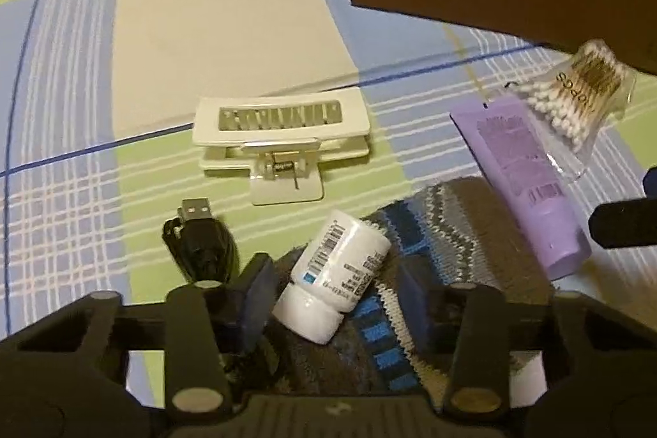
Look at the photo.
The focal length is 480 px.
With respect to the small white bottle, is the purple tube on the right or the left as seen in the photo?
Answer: right
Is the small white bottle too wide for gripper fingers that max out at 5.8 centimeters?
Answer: no
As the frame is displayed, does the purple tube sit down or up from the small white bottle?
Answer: up
